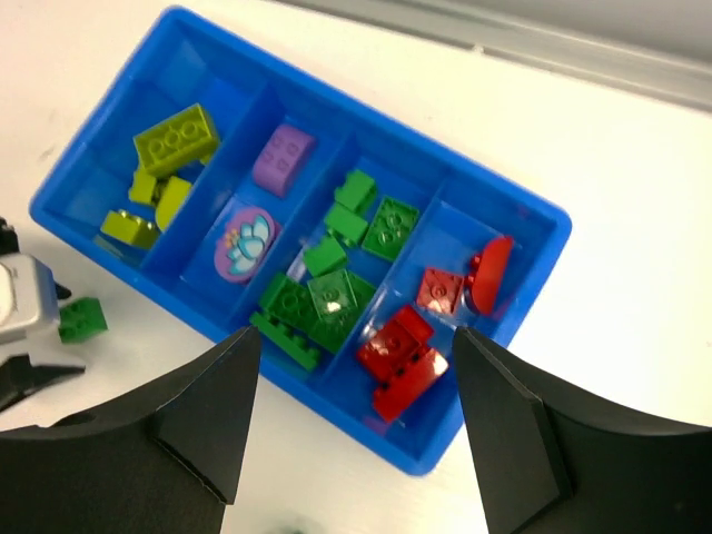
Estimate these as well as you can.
Q: After releasing the green brick located at (394, 221), which way in the camera image should the wrist move to get to the purple lego brick located at (285, 152), right or left?
A: left
Q: After releasing the red lego brick located at (441, 288), which way in the camera image should the wrist move to get to the purple lego brick located at (285, 152), left or right?
A: left
